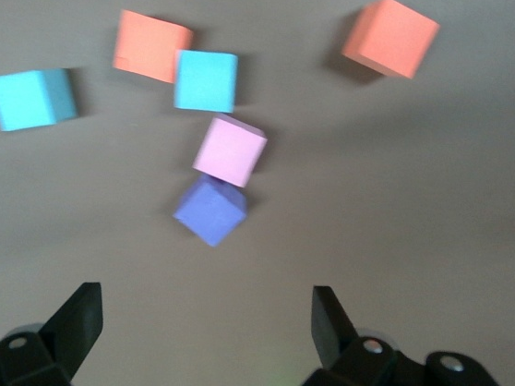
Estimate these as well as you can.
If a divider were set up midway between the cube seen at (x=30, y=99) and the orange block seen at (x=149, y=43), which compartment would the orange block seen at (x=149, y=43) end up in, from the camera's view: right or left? Right
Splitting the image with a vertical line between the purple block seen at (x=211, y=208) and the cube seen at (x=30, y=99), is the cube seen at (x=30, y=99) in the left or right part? Left
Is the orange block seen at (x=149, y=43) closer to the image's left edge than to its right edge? Yes
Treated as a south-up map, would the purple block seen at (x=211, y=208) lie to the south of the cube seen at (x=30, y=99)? No
